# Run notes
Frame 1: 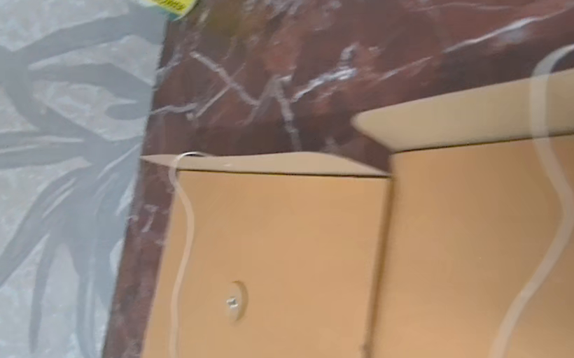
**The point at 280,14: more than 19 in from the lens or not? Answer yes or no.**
No.

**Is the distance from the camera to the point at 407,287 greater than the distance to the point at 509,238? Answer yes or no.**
Yes.

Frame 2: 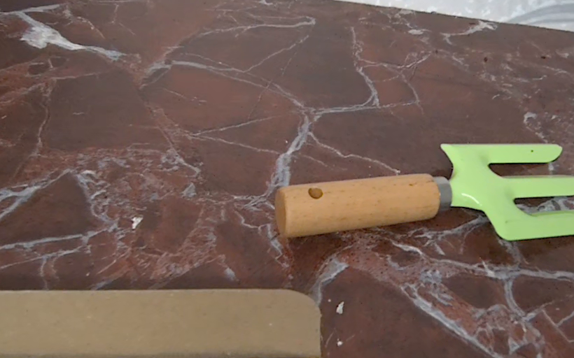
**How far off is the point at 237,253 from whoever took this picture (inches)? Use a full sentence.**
The camera is separated from the point at 237,253 by 8.8 in.

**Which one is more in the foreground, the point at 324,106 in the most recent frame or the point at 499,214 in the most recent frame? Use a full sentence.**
Of the point at 324,106 in the most recent frame and the point at 499,214 in the most recent frame, the one in front from the camera's view is the point at 499,214 in the most recent frame.

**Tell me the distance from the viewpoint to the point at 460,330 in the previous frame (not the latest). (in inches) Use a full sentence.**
From where the picture was taken, the point at 460,330 in the previous frame (not the latest) is about 7.2 in away.

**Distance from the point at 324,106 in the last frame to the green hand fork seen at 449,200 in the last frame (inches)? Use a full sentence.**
The green hand fork seen at 449,200 in the last frame and the point at 324,106 in the last frame are 4.1 in apart.

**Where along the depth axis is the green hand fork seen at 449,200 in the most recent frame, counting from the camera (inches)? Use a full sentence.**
The green hand fork seen at 449,200 in the most recent frame lies at roughly 9.2 in from the camera.

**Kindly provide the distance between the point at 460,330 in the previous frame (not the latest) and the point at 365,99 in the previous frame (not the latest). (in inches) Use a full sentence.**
From the point at 460,330 in the previous frame (not the latest) to the point at 365,99 in the previous frame (not the latest) it is 5.0 in.

